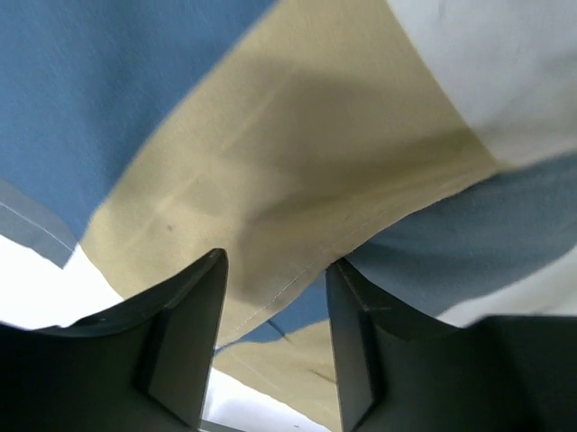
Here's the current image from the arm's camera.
Prompt: How far does the spot at column 145, row 74 lie from the point of view of this shot in meters?
Response: roughly 0.117m

Prompt: distance from camera to the spot at column 441, row 19 in meters?
Response: roughly 0.091m

Prompt: Which is nearer to us in this shot, the spot at column 123, row 175 or the spot at column 487, row 70?
Response: the spot at column 487, row 70

Prompt: is the spot at column 48, row 252 behind the spot at column 63, row 176 depth-wise
Response: yes

Prompt: Find the depth of the spot at column 383, row 146. Use meters.
Response: roughly 0.116m

Prompt: If I drew a straight line from the spot at column 487, row 70 to the spot at column 145, row 74, how long would it be in meters?
Response: roughly 0.105m

